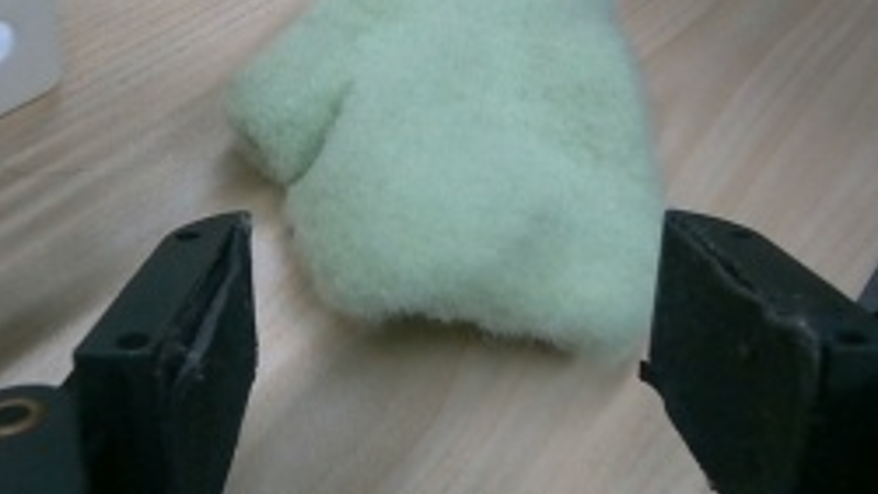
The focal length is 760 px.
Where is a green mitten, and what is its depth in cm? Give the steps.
Position in the image: (439, 106)
Endpoints: (240, 74), (647, 144)
Size in pixels = sqrt((647 - 240)**2 + (144 - 74)**2) = 413 px
True size ~ 8.0 cm
Distance from the camera = focal length * true size / size in pixels = 760 * 8.0 / 413 = 14.7 cm
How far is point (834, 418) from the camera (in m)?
0.07
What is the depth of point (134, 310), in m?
0.07
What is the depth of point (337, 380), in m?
0.13
